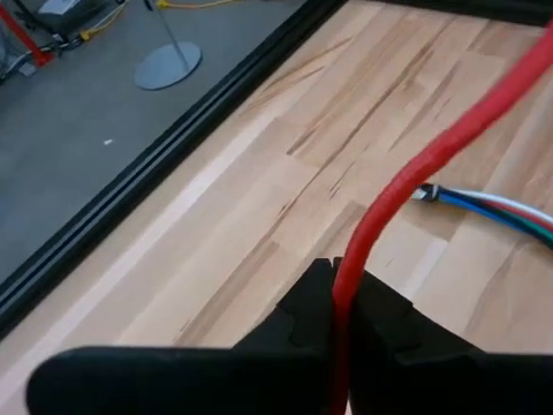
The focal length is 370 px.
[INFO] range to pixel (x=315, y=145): 0.37 metres
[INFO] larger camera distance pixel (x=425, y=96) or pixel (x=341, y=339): Pixel (x=425, y=96)
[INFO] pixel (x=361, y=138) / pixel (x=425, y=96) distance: 0.08 metres
